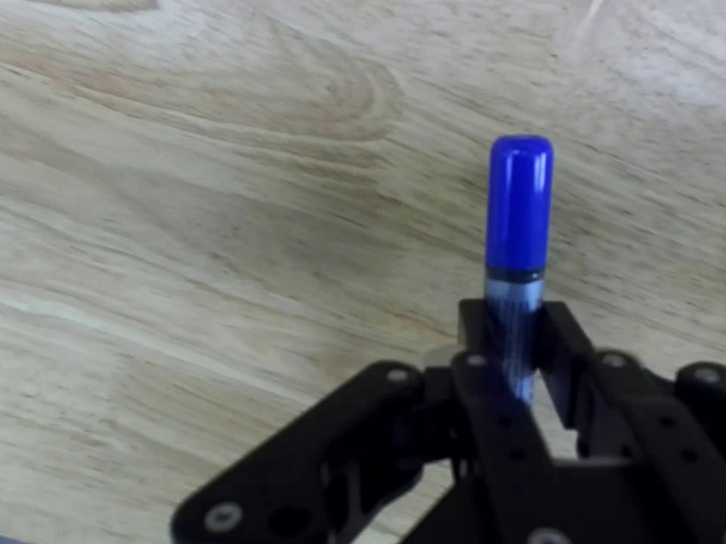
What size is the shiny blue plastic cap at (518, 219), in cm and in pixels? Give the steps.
Actual size ≈ 3.8 cm
Edge pixels: (516, 269), (522, 135)
Size in the image = √((522 − 516)² + (269 − 135)²) = 134 px
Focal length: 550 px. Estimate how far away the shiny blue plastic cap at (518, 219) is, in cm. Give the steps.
Depth = focal length × actual size ÷ size in the image = 550 × 3.8 ÷ 134 = 15.6 cm
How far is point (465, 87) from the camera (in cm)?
20.7
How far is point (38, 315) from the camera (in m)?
0.238
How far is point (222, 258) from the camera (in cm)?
22.9
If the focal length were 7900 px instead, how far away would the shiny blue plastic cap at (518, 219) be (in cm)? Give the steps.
Depth = focal length × actual size ÷ size in the image = 7900 × 3.8 ÷ 134 = 224.0 cm
